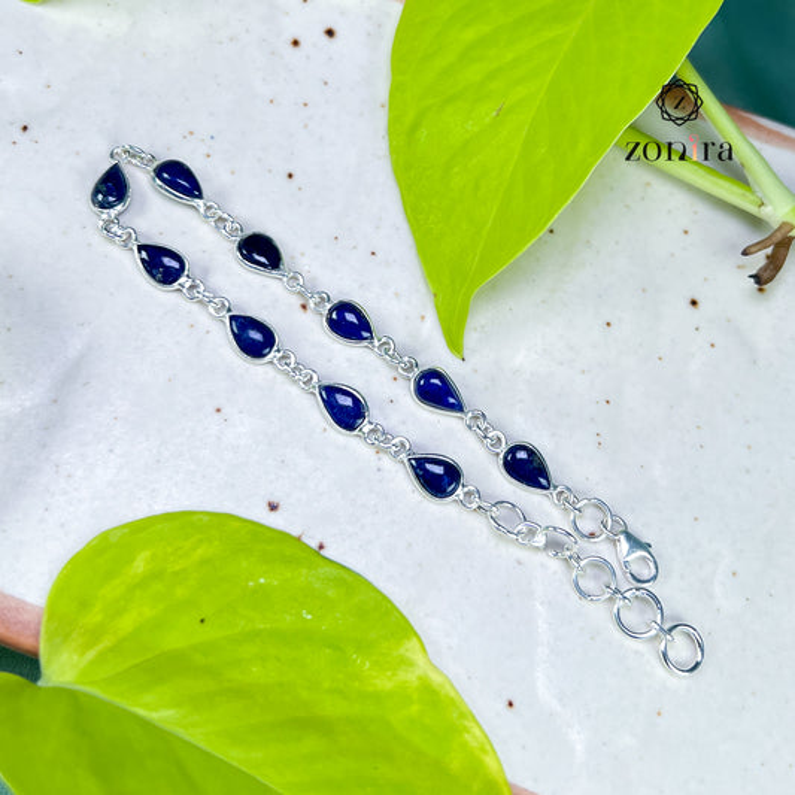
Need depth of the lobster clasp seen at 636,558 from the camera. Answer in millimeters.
194

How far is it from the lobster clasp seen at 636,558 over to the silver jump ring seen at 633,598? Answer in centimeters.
0.6

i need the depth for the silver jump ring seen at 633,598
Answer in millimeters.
193

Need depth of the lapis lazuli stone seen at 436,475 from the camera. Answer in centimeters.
19.3

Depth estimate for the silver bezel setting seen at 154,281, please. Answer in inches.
7.7

